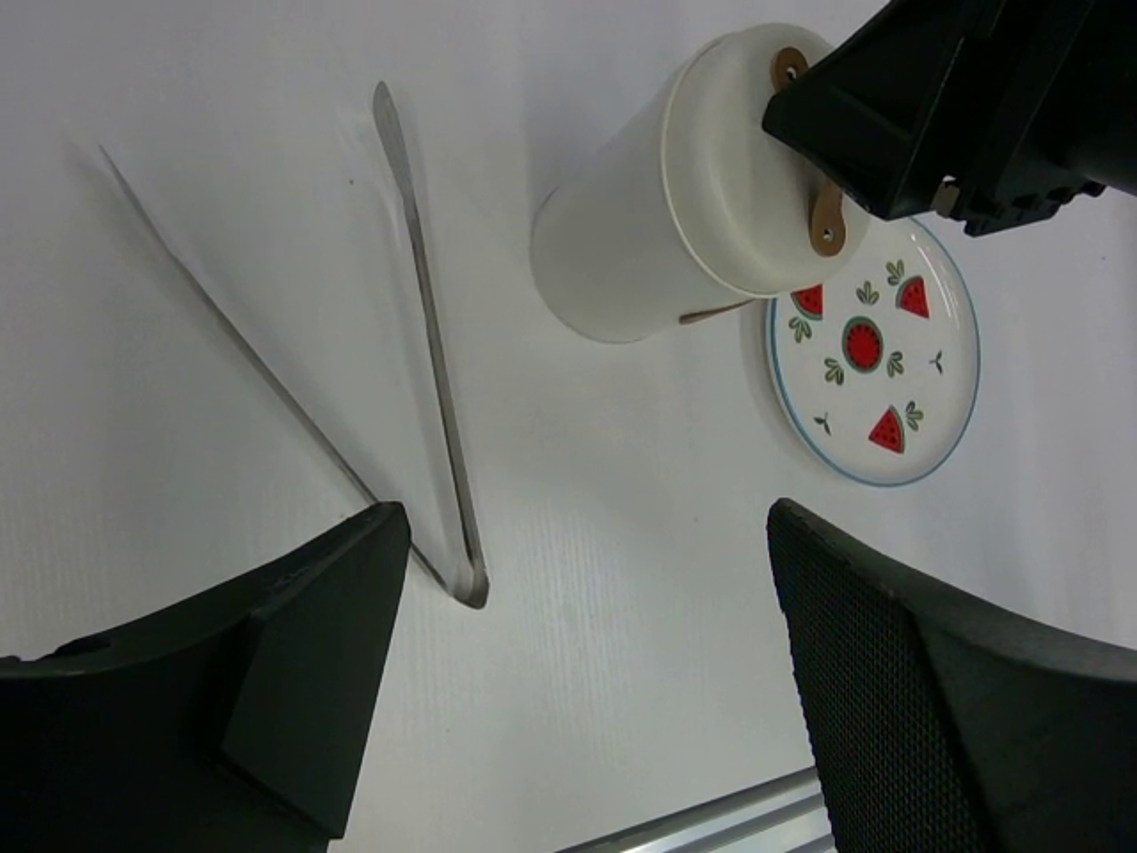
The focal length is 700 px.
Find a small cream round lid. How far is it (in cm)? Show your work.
Location: (739, 187)
Edges: (728, 36), (787, 291)
Size in the image = √((787 − 728)² + (291 − 36)²) = 262 px
Physical size ≈ 10.0 cm
Distance from the camera = focal length × physical size / size in the image = 700 × 10.0 / 262 = 26.7 cm
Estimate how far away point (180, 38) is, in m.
0.335
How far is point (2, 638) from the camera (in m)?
0.292
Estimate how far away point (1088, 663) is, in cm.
6.6
